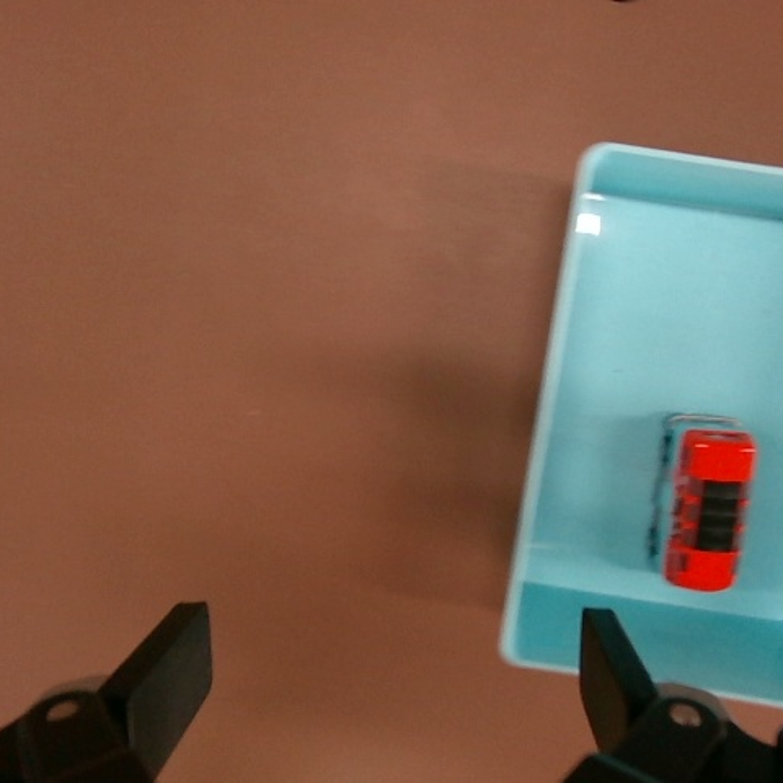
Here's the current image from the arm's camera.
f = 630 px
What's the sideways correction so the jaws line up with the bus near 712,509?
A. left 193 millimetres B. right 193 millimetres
B
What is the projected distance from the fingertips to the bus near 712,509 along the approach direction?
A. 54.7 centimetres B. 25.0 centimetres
B
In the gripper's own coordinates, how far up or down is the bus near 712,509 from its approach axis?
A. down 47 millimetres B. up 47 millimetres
A
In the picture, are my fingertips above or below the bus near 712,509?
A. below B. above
A
